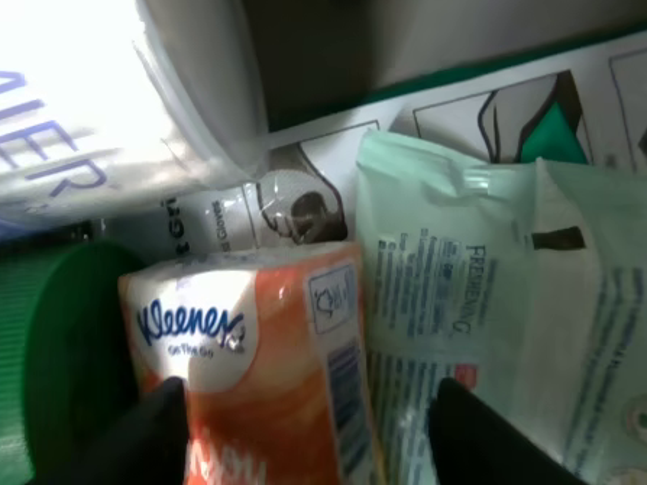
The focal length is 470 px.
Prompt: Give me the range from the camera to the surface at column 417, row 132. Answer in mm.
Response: 118 millimetres

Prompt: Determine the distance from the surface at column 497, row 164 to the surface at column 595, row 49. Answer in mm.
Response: 37 millimetres

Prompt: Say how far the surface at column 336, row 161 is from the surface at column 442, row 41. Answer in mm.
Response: 41 millimetres

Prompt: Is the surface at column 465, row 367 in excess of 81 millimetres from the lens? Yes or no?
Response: yes

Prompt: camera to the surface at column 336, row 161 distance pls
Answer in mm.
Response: 120 millimetres

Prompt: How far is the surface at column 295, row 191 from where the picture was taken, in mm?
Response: 122 millimetres

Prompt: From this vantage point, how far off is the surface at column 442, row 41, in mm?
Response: 121 millimetres

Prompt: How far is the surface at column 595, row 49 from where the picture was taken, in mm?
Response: 116 millimetres

